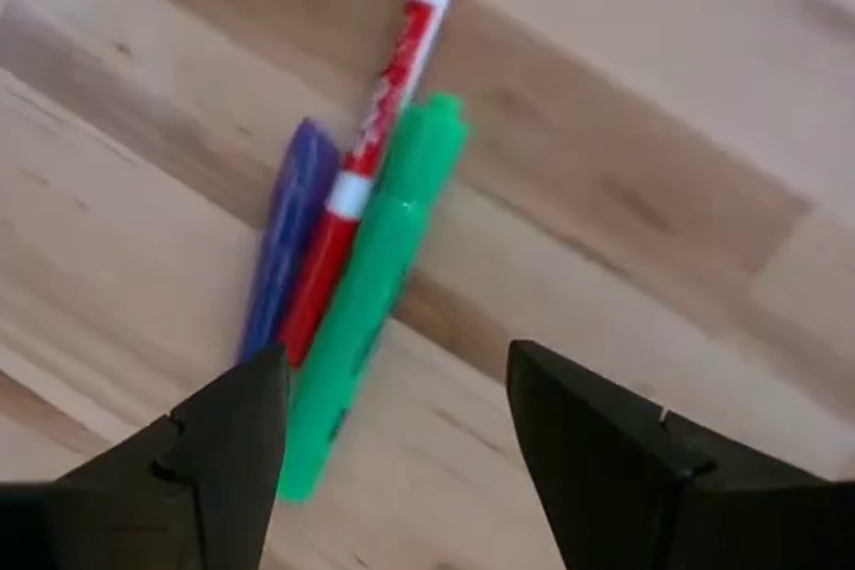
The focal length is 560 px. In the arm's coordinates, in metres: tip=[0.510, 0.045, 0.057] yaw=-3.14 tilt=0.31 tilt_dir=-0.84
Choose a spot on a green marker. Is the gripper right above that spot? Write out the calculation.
Green marker: pixel (431, 131)
Spot straight below the gripper: (425, 309)
Error right in the image ≈ 0.001 m
Error up in the image ≈ 0.050 m
Image right, in the arm's axes = (cos(yaw), sin(yaw)) = (cos(-3.14), sin(-3.14)) = (-1.000, -0.002)
Image up, in the arm's axes = (-sin(yaw), cos(yaw)) = (0.002, -1.000)
Move = error right * image right + error up * image up = 0.001 * (-1.000, -0.002) + 0.050 * (0.002, -1.000) = (-0.001, -0.050) m
New position = tip + move = (0.510, 0.045) + (-0.001, -0.050) = (0.509, -0.005) m
Length of the move = sqrt((-0.001)^2 + (-0.050)^2) = 0.050 m
Lined up (within 0.02 m)? 0.050 >= 0.02, so no
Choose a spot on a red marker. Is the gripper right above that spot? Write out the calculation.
Red marker: pixel (428, 4)
Spot straight below the gripper: (425, 309)
Error right in the image ≈ 0.000 m
Error up in the image ≈ 0.084 m
Image right, in the arm's axes = (cos(yaw), sin(yaw)) = (cos(-3.14), sin(-3.14)) = (-1.000, -0.002)
Image up, in the arm's axes = (-sin(yaw), cos(yaw)) = (0.002, -1.000)
Move = error right * image right + error up * image up = 0.000 * (-1.000, -0.002) + 0.084 * (0.002, -1.000) = (0.000, -0.084) m
New position = tip + move = (0.510, 0.045) + (0.000, -0.084) = (0.510, -0.039) m
Length of the move = sqrt(0.000^2 + (-0.084)^2) = 0.084 m
Lined up (within 0.02 m)? 0.084 >= 0.02, so no
